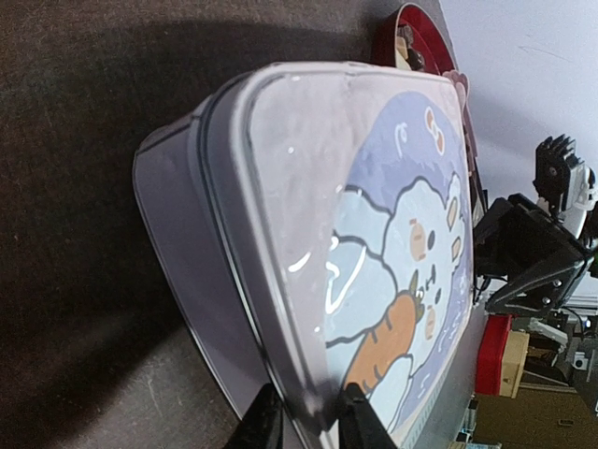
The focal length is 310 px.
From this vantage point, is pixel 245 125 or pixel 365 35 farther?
pixel 365 35

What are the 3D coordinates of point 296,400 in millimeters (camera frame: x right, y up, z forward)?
(-3, -46, 78)

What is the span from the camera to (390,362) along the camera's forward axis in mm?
109

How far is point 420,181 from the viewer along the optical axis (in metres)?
0.119

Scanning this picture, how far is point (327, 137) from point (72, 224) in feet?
0.279

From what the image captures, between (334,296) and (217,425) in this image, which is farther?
(217,425)

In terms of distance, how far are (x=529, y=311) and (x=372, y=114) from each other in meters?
0.226

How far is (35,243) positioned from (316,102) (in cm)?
9.5

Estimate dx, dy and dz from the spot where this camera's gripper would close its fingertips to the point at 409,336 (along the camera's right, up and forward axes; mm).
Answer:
(41, 11, 27)

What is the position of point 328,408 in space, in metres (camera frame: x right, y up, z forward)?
(0.006, -0.051, 0.082)

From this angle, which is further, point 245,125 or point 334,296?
point 334,296

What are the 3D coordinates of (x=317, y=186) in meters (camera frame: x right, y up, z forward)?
(0.002, 0.012, 0.076)

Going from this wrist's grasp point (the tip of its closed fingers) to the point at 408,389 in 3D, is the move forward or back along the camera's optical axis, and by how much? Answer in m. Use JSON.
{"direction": "forward", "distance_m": 0.033}

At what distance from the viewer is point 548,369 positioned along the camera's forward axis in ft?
7.692

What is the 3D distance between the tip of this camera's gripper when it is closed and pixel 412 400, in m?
0.069

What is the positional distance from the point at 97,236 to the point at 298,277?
0.071 meters

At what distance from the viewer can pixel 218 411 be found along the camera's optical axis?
0.127 m

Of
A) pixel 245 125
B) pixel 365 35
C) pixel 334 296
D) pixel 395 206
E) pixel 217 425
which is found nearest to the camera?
pixel 245 125

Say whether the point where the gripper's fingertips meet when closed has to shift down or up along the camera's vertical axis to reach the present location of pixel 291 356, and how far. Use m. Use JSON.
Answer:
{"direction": "up", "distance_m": 0.022}

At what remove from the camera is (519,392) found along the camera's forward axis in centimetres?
220.6

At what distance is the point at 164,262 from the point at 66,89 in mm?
70

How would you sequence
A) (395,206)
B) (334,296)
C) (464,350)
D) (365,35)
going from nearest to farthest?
1. (334,296)
2. (395,206)
3. (365,35)
4. (464,350)

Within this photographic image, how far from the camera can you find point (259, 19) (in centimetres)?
14.2

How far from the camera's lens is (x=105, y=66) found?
8.7 centimetres

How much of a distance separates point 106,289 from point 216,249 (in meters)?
0.052

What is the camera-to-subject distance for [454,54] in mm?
545

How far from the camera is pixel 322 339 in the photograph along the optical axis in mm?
81
